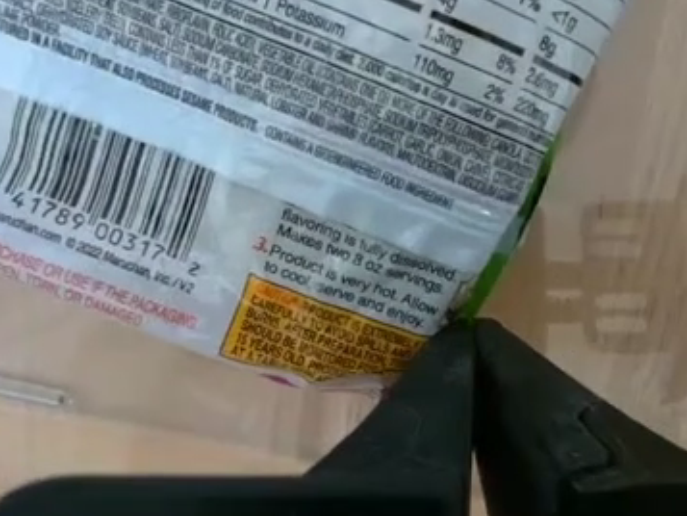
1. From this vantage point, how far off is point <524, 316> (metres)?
0.126
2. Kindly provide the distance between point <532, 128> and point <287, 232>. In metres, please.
0.037
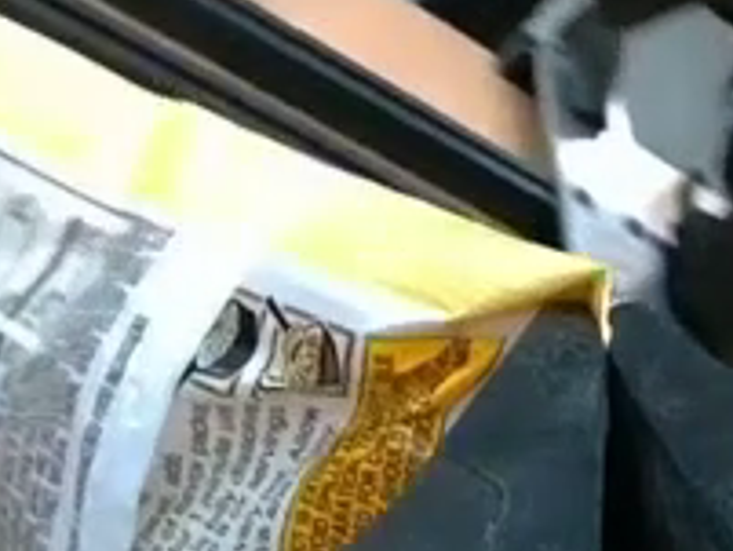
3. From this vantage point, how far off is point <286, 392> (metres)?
0.114
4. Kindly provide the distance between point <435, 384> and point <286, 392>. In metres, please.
0.015
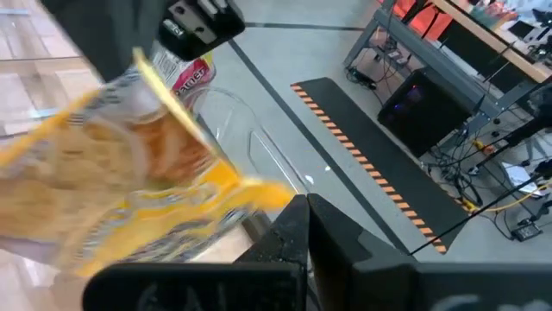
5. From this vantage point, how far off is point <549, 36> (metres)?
1.978
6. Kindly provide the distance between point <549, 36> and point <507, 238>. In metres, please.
1.472
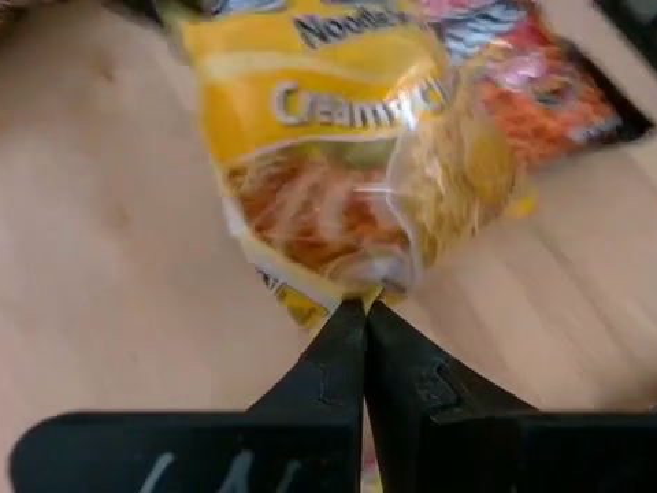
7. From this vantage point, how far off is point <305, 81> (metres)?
0.101
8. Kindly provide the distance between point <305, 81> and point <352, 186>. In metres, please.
0.026
